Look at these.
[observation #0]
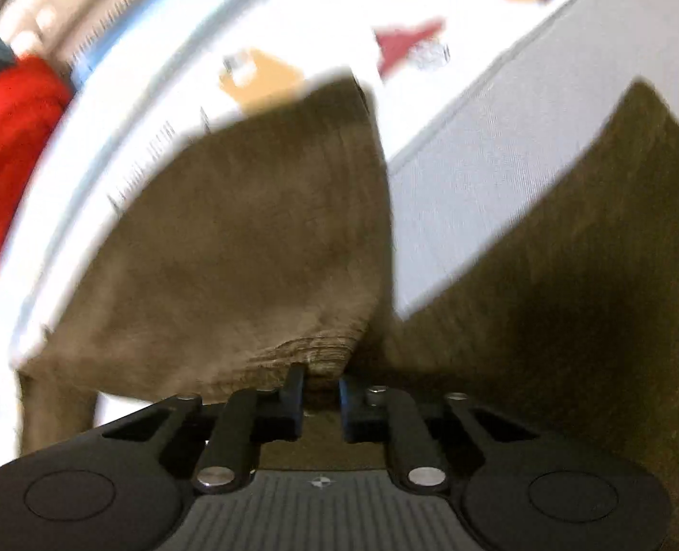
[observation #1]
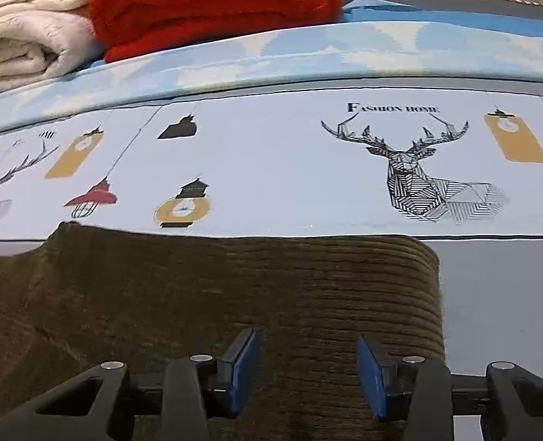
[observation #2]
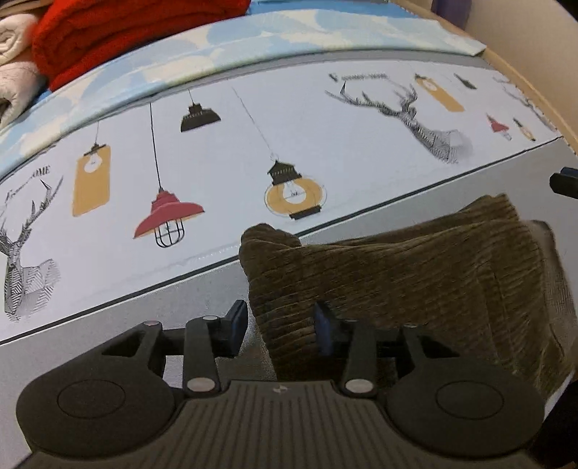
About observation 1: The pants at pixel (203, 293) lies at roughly 10.3 inches from the camera.
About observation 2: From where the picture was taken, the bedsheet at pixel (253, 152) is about 12.2 inches away.
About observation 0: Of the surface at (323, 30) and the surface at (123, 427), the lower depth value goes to the surface at (123, 427).
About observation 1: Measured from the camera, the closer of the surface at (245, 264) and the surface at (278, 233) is the surface at (245, 264).
